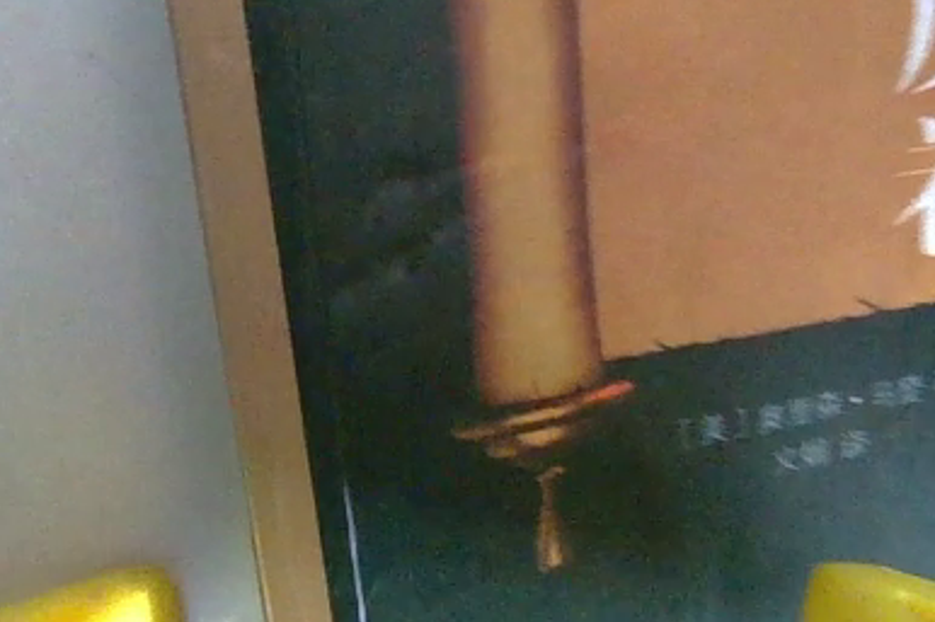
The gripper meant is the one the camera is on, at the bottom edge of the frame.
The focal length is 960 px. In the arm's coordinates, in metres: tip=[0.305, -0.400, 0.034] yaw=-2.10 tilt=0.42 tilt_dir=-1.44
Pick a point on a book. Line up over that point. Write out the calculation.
Book: pixel (715, 168)
Spot straight below the gripper: (491, 616)
Offset right in the picture ≈ 0.020 m
Offset up in the picture ≈ 0.044 m
Picture right, in the arm's axes = (cos(yaw), sin(yaw)) = (cos(-2.10), sin(-2.10)) = (-0.505, -0.863)
Picture up, in the arm's axes = (-sin(yaw), cos(yaw)) = (0.863, -0.505)
Move = offset right * picture right + offset up * picture up = 0.020 * (-0.505, -0.863) + 0.044 * (0.863, -0.505) = (0.028, -0.039) m
New position = tip + move = (0.305, -0.400) + (0.028, -0.039) = (0.333, -0.439) m
Distance to move = sqrt(0.028^2 + (-0.039)^2) = 0.048 m
Lined up before moving (within 0.02 m)? 0.048 >= 0.02, so no
